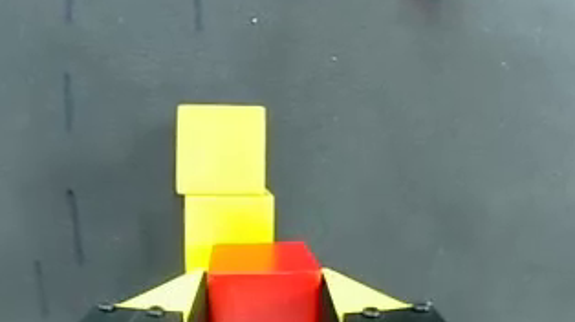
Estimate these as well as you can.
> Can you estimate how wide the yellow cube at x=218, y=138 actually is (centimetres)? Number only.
3.0
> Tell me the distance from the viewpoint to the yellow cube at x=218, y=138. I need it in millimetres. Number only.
130
